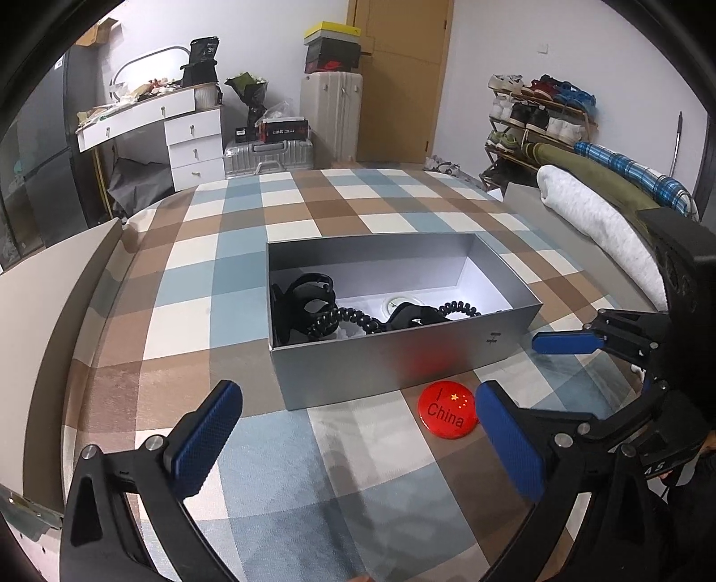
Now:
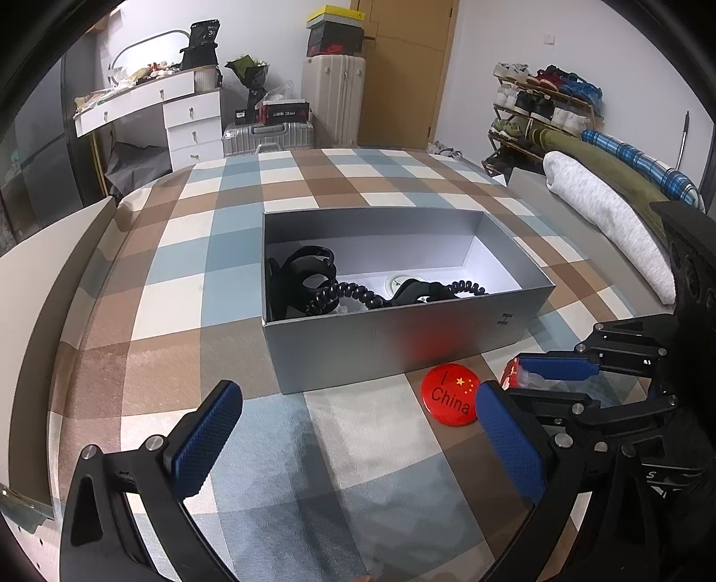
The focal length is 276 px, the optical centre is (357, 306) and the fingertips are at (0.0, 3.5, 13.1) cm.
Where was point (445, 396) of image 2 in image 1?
[440, 411]
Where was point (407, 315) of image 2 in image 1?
[401, 338]
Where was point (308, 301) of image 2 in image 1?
[310, 325]
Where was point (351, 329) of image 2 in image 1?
[350, 351]
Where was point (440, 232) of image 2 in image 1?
[433, 255]
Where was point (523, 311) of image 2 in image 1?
[513, 329]
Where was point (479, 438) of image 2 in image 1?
[472, 447]
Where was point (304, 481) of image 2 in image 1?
[309, 489]
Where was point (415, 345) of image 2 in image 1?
[410, 364]
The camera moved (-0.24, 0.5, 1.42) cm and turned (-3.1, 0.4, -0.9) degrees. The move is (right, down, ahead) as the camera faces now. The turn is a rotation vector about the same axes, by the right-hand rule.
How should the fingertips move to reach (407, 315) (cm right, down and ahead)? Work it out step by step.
Same point in image 1: (401, 338)
Lens distortion: small
Without the rotation = (401, 338) rotated by (3.1, -0.4, 0.9) degrees = (398, 324)
Parallax in x = 398 - 407 = -9 px, too small to triangulate
Depth by eye ~ 12.6 cm
Right of the camera = (x - centre x) * depth / focal length = (407 - 357) * 12.6 / 276 = 2.3 cm
Down from the camera = (y - centre y) * depth / focal length = (315 - 306) * 12.6 / 276 = 0.4 cm
Offset = (right, down, depth) - fingertips = (2.3, 0.4, 12.6) - (0.0, 3.5, 13.1) = (2.3, -3.1, -0.5) cm
Would closing now pinch that exact spot? no
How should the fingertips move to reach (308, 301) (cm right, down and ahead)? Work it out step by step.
Same point in image 1: (310, 325)
Lens distortion: small
Without the rotation = (310, 325) rotated by (3.1, -0.4, 0.9) degrees = (308, 309)
Parallax in y = 309 - 301 = 8 px, too small to triangulate
Depth by eye ~ 16.7 cm
Right of the camera = (x - centre x) * depth / focal length = (308 - 357) * 16.7 / 276 = -3.0 cm
Down from the camera = (y - centre y) * depth / focal length = (301 - 306) * 16.7 / 276 = -0.3 cm
Offset = (right, down, depth) - fingertips = (-3.0, -0.3, 16.7) - (0.0, 3.5, 13.1) = (-3.0, -3.8, 3.6) cm
Would closing now pinch that exact spot? no
